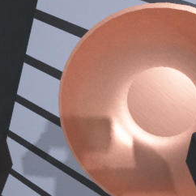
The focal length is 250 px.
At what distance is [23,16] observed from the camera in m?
0.750

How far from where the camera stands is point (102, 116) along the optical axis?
23.4 cm

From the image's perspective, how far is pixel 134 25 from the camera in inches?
7.37

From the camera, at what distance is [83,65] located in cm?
20.9

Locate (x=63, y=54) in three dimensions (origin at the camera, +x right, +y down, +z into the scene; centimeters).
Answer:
(-3.6, -4.5, 25.5)

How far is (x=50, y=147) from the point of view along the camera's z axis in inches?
11.38

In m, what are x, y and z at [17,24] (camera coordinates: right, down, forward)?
(-0.242, -0.221, 0.742)

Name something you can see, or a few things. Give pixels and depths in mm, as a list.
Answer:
- bowl (162, 99): 217 mm

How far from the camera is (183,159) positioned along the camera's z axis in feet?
0.699

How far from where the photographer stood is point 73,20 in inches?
9.52

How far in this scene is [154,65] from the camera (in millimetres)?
213
